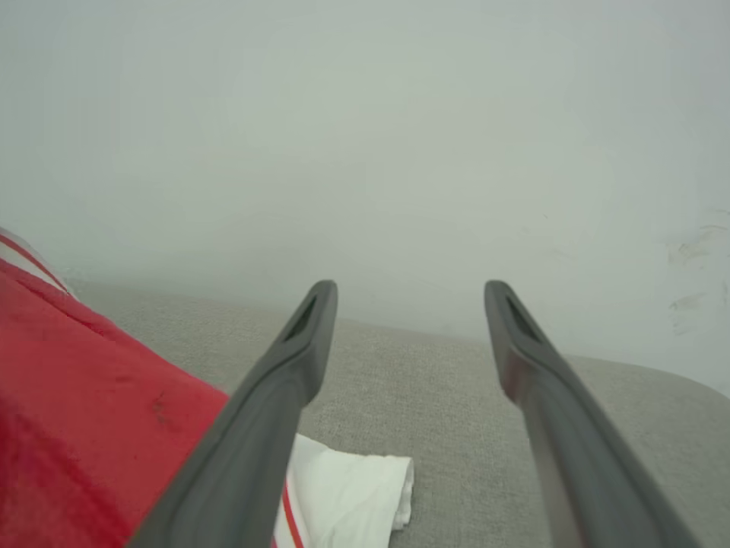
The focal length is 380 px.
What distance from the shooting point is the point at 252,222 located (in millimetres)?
656

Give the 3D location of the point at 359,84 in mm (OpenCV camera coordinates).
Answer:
(-7, -272, 531)

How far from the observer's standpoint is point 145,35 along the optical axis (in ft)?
1.915

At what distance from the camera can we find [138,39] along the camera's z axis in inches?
23.18

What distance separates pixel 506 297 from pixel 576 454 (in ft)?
0.136

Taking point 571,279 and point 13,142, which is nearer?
point 571,279

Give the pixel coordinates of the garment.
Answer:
(36, 395)

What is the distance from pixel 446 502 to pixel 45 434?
22.5 centimetres

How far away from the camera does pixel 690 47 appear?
412mm

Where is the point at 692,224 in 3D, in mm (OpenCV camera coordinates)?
(476, -72, 483)

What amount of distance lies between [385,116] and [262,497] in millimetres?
545

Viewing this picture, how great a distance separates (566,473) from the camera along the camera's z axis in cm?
5.7

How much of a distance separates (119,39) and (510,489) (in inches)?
30.84

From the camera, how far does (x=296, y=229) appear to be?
64.0cm

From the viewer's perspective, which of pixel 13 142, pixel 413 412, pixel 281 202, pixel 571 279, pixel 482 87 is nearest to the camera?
pixel 413 412

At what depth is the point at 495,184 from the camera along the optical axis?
534 millimetres

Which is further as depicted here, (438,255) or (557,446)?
(438,255)

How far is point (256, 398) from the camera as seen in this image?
0.076 m
